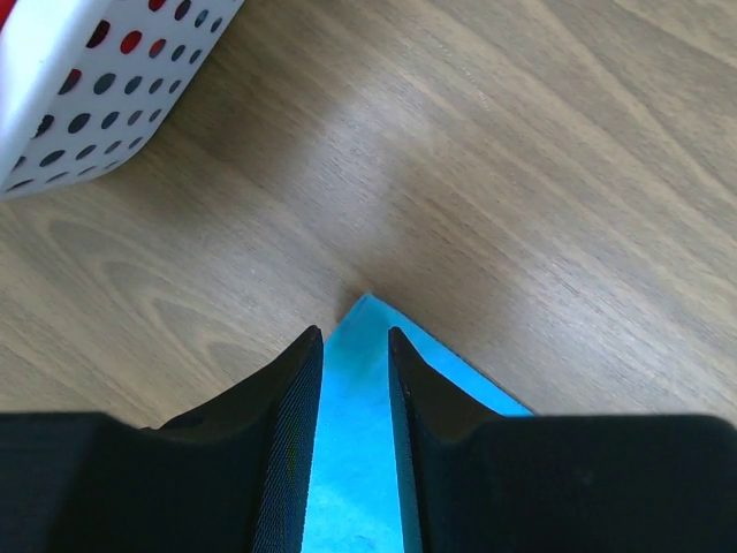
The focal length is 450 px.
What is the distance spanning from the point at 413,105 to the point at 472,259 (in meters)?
0.056

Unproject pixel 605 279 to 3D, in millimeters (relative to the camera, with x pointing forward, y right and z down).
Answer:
(153, 80, -1)

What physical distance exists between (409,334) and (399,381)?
0.064 meters

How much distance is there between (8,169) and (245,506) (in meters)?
0.072

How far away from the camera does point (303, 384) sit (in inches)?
4.32

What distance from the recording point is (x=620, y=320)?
15.5 centimetres

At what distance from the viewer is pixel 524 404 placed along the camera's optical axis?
0.544 ft

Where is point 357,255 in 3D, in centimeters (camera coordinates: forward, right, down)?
(16.1, -0.5, -1.0)

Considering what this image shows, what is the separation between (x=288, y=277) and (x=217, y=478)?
0.118 metres

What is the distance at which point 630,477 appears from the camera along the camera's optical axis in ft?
0.100

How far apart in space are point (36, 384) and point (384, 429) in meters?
0.148

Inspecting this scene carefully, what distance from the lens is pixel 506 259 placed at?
0.156 m

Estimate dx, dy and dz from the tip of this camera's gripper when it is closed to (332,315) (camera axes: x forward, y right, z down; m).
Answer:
(0.018, -0.008, -0.007)

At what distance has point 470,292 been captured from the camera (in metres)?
0.159

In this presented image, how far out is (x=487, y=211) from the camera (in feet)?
0.502

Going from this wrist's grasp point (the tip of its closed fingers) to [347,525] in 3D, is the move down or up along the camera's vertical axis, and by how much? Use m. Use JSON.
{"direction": "down", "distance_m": 0.082}

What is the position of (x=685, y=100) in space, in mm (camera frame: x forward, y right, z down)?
(139, 98, -57)

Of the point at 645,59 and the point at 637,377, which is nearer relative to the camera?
the point at 645,59

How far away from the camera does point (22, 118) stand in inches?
2.95

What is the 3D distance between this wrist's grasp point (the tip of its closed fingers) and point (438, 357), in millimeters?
36

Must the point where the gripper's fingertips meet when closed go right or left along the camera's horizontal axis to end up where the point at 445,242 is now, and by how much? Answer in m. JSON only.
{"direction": "right", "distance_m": 0.032}

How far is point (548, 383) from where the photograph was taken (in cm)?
16.3
